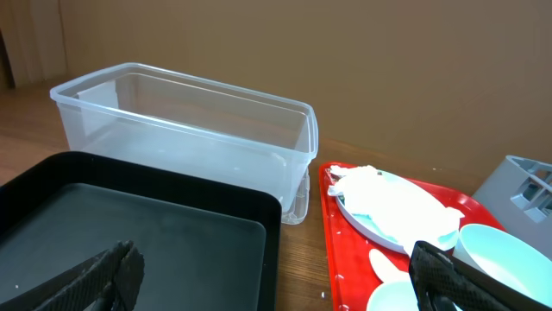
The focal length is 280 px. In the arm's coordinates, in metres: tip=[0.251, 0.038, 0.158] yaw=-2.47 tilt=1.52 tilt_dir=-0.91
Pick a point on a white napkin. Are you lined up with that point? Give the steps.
White napkin: at (409, 215)
Spot straight below the gripper: below the picture
Error right in the picture ≈ 0.243 m
Error up in the picture ≈ 0.259 m
Picture right, in the arm's axes = (cos(yaw), sin(yaw)) = (cos(-2.47), sin(-2.47)) = (-0.783, -0.622)
Picture up, in the arm's axes = (-sin(yaw), cos(yaw)) = (0.622, -0.783)
Move = error right × picture right + error up × picture up = 0.243 × (-0.783, -0.622) + 0.259 × (0.622, -0.783) = (-0.029, -0.354) m
Goal = tip + move = (0.251, 0.038) + (-0.029, -0.354) = (0.222, -0.316) m
Length of the move = √((-0.029)² + (-0.354)²) = 0.355 m
Lined up (within 0.02 m)? 0.355 ≥ 0.02, so no
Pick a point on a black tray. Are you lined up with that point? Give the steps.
Black tray: at (89, 201)
Spot straight below the gripper: below the picture
Error right in the picture ≈ -0.182 m
Error up in the picture ≈ 0.184 m
Picture right, in the arm's axes = (cos(yaw), sin(yaw)) = (cos(-2.47), sin(-2.47)) = (-0.783, -0.622)
Picture up, in the arm's axes = (-sin(yaw), cos(yaw)) = (0.622, -0.783)
Move = error right × picture right + error up × picture up = -0.182 × (-0.783, -0.622) + 0.184 × (0.622, -0.783) = (0.257, -0.031) m
Goal = tip + move = (0.251, 0.038) + (0.257, -0.031) = (0.508, 0.007) m
Length of the move = √(0.257² + (-0.031)²) = 0.259 m
Lined up (within 0.02 m)? 0.259 ≥ 0.02, so no
